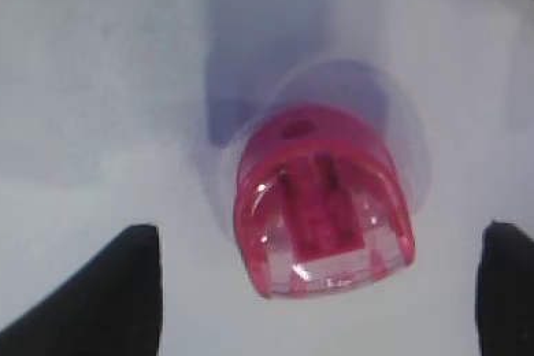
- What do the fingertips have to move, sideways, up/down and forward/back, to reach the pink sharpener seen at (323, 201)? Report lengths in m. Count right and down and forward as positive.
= [+0.001, -0.003, +0.019]
